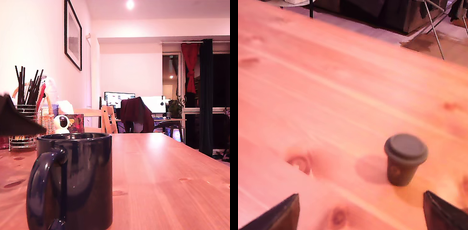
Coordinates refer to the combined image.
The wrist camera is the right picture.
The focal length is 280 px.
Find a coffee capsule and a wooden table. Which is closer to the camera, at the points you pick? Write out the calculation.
Coffee capsule: at (405, 160), depth ≈ 22.7 cm
Wooden table: at (241, 98), depth ≈ 34.5 cm
Comparison: 22.7 < 34.5
Closer to the camera: coffee capsule
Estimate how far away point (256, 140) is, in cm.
29.0
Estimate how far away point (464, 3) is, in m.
1.91
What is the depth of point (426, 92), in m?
0.38
